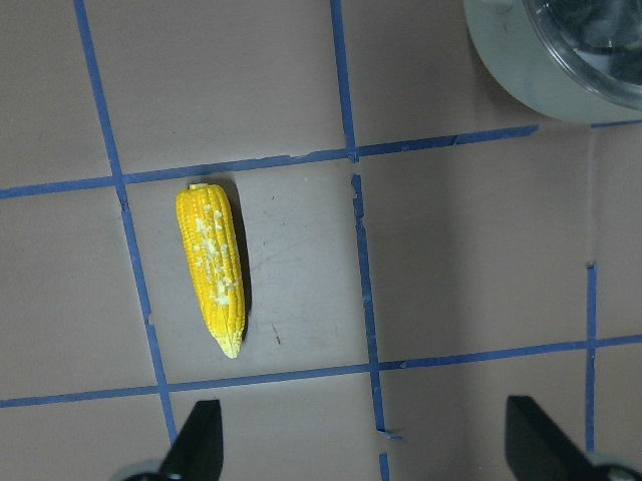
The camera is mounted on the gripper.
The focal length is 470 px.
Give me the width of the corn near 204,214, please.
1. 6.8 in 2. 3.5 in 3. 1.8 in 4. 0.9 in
3. 1.8 in
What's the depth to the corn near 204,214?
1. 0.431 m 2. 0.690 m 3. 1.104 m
1. 0.431 m
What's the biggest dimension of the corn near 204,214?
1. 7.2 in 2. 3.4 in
1. 7.2 in
